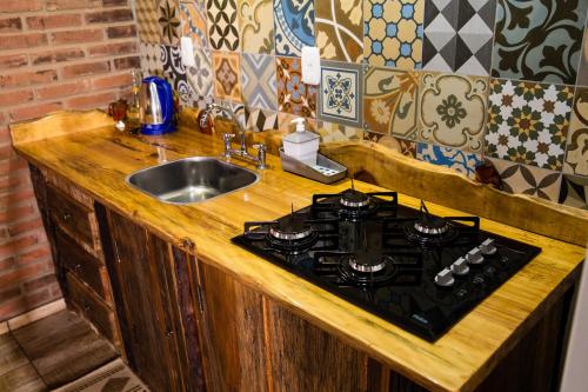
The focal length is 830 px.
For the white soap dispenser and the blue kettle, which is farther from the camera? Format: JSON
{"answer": "blue kettle"}

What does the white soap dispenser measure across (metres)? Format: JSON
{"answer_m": 0.11}

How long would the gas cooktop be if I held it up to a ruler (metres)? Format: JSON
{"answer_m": 0.63}

